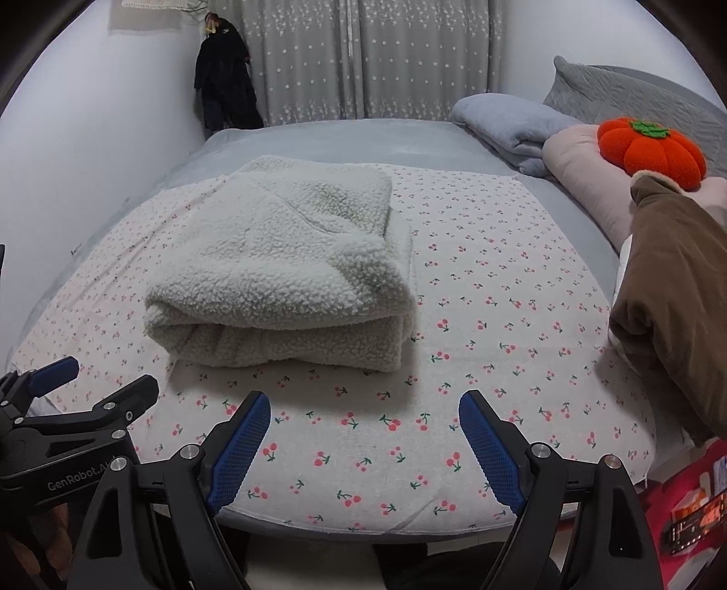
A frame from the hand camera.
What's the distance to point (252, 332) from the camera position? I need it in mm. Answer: 264 mm
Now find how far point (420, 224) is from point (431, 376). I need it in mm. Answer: 286 mm
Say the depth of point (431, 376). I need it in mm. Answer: 274 mm
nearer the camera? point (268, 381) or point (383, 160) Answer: point (268, 381)
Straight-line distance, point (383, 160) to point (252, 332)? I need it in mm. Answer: 606 mm
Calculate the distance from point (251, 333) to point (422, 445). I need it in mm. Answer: 195 mm
